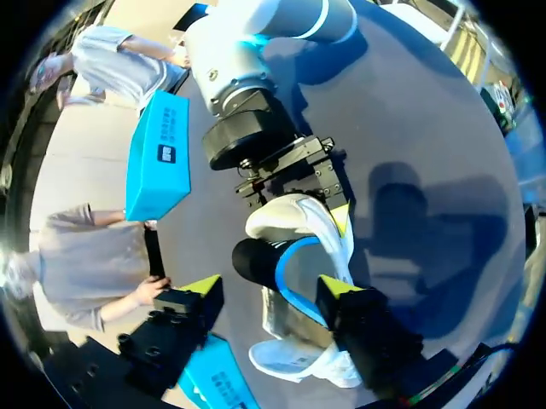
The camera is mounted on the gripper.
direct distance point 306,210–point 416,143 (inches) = 7
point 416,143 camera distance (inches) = 6
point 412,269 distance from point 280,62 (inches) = 17
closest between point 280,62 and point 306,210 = point 306,210
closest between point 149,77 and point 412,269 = point 412,269
